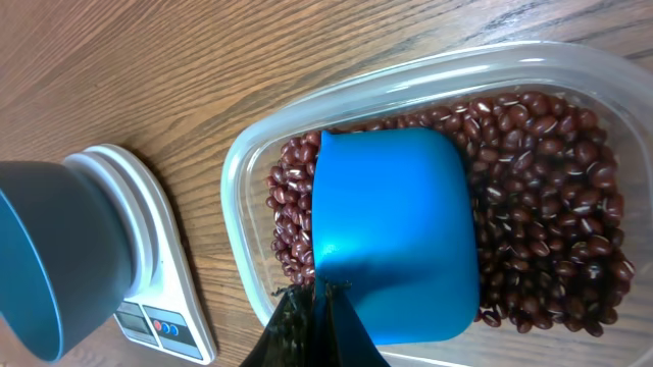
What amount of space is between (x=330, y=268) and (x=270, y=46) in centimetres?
15.3

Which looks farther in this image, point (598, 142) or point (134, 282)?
point (134, 282)

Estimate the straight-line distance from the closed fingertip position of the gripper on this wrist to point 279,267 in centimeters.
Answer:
7.2

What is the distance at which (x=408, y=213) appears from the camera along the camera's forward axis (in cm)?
10.9

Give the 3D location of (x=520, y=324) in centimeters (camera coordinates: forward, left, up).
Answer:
(12.5, -7.5, -5.4)

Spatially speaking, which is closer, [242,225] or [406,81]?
[406,81]

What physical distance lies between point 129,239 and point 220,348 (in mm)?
137

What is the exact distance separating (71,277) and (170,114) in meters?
0.14

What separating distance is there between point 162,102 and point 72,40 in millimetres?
140

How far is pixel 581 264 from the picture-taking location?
4.54 inches

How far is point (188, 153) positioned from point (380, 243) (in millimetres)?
212

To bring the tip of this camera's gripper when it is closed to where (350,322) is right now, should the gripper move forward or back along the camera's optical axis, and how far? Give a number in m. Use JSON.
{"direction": "back", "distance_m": 0.026}

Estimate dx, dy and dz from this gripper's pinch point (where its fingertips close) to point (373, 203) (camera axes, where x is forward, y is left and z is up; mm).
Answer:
(17, -17, 28)

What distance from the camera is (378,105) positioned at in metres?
0.11

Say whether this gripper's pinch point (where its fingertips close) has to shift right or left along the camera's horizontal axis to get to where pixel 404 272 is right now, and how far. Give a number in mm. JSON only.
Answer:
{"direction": "right", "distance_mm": 26}

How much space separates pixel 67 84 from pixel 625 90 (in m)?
0.45

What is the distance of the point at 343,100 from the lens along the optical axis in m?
0.11

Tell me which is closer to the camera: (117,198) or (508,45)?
(508,45)

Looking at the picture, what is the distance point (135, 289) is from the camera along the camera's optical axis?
29.1cm

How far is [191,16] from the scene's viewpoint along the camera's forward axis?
0.23 m

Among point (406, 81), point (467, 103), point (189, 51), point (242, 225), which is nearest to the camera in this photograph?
point (406, 81)

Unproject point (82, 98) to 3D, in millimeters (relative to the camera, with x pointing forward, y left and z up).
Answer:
(335, 247, 86)

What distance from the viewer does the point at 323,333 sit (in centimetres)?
7.2

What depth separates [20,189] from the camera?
8.69 inches

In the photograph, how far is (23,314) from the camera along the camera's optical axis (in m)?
0.30

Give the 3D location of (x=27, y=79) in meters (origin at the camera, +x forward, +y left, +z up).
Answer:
(0.387, 0.351, 0.122)

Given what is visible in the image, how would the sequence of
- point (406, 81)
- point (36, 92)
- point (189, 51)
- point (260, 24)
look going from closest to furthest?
point (406, 81)
point (260, 24)
point (189, 51)
point (36, 92)
